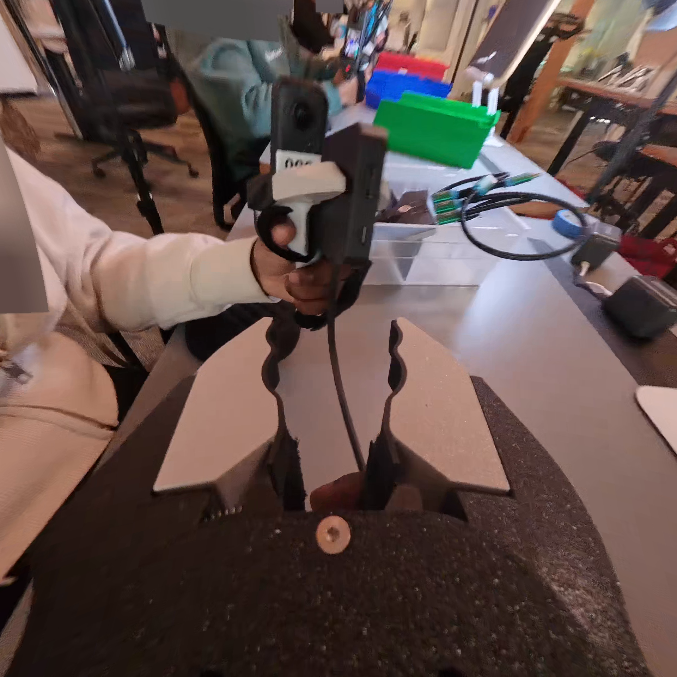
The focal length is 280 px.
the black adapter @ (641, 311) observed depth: 400 mm
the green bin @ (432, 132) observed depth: 694 mm
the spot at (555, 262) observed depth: 531 mm
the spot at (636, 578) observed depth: 219 mm
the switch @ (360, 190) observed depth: 132 mm
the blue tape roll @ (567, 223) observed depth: 602 mm
